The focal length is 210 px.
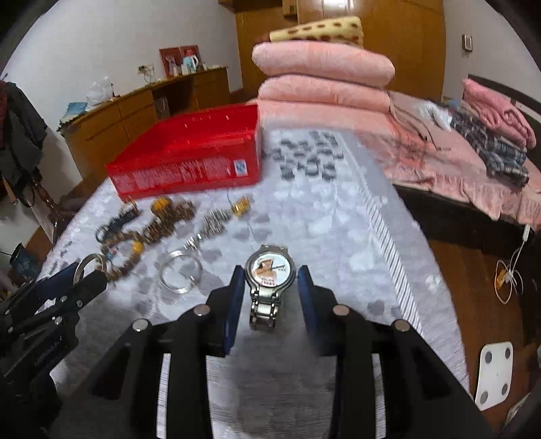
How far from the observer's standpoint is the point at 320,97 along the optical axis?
78.9 centimetres

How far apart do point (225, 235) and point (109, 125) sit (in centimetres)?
164.0

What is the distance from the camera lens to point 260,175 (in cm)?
29.8

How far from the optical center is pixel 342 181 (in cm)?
27.5

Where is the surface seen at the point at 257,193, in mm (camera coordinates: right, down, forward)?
(-19, -37, 269)

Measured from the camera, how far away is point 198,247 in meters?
0.208

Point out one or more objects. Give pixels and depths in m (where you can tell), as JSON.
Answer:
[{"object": "silver wristwatch", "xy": [269, 270], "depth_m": 0.123}, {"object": "wooden floor", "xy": [473, 270]}, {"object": "white scale", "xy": [495, 371]}]

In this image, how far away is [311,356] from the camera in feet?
0.409

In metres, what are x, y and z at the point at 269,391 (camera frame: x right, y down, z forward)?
(-0.002, 0.117, 0.107)

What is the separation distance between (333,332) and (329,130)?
44.8 cm

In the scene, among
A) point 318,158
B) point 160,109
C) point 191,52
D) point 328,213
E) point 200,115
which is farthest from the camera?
point 191,52

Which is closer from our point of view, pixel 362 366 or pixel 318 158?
pixel 362 366

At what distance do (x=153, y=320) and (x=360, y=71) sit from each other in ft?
3.263

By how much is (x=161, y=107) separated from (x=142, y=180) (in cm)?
186.3

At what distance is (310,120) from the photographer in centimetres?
69.7

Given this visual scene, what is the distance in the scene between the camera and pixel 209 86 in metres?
2.048

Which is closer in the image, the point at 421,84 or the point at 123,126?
the point at 123,126

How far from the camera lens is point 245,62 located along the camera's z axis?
3.032 m
